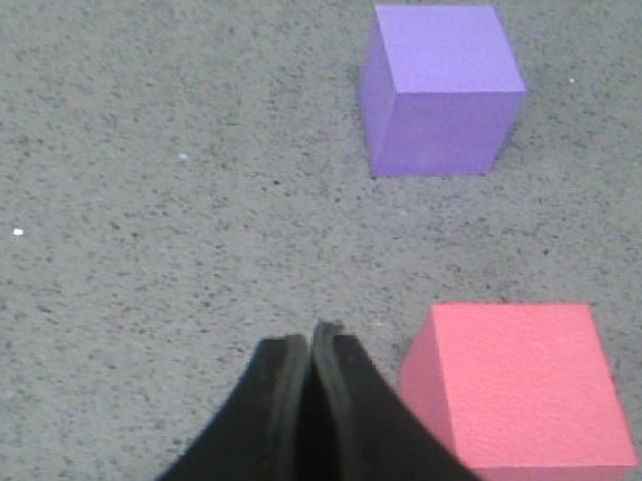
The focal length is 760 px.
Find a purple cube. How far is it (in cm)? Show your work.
Position in the image: (441, 90)
Edge pixels: (441, 6), (441, 174)
Size in pixels = 174 − 6 = 168 px
Real size ≈ 8.2 cm
Depth = focal length × real size / size in pixels = 760 × 8.2 / 168 = 37.1 cm
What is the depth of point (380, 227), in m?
0.365
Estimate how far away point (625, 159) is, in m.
0.409
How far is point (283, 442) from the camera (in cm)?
8.6
